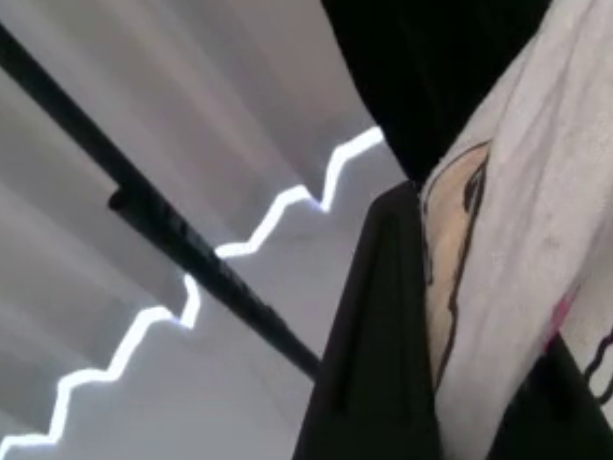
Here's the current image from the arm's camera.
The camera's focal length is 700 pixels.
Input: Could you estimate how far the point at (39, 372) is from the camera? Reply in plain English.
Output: From where the picture was taken, the point at (39, 372) is about 148.0 cm away.
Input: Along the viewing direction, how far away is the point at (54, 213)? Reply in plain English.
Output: Seen from the camera, the point at (54, 213) lies at a depth of 132.5 cm.
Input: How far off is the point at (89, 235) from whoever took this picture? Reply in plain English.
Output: The point at (89, 235) sits 138.0 cm from the camera.
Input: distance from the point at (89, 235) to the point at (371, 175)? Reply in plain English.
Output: The vector from the point at (89, 235) to the point at (371, 175) has a length of 57.3 cm.
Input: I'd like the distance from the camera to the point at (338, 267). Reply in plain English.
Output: The camera sees the point at (338, 267) at a depth of 137.2 cm.
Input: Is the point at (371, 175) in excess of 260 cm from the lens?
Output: no
